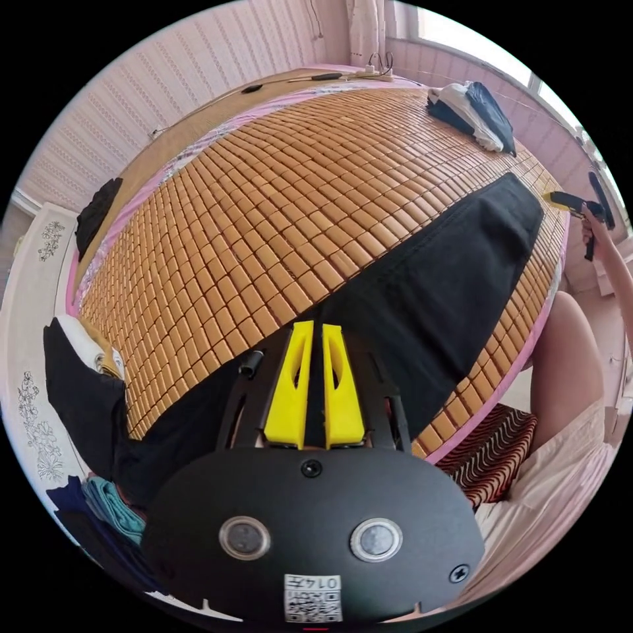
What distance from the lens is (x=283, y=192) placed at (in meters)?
0.281

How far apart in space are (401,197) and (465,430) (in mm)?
373

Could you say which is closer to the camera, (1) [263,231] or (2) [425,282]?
(2) [425,282]

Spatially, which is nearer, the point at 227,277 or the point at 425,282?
the point at 425,282

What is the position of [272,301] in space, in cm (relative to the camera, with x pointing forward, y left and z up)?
(24.6, 6.1, 3.0)

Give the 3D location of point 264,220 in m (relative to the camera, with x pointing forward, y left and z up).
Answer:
(0.273, 0.089, 0.169)

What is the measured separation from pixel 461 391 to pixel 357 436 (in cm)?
22.3

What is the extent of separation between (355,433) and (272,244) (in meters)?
0.270

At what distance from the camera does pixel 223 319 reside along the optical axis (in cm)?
25.1

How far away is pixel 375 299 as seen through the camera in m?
0.220

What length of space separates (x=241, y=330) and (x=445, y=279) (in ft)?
0.946

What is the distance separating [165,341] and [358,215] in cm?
38.7

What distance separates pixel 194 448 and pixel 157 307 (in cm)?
25.8

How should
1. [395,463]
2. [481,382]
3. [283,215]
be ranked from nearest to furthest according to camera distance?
[395,463], [481,382], [283,215]

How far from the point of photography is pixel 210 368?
239 millimetres

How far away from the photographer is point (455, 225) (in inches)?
9.00

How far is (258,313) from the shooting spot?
245mm

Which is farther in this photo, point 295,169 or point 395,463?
point 295,169

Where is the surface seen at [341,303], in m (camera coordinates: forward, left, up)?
(0.225, -0.029, 0.024)

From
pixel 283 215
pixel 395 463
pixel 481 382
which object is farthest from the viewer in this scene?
pixel 283 215

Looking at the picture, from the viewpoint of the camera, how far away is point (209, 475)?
0.040m

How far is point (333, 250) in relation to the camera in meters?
0.249

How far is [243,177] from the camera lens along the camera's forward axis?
300 millimetres
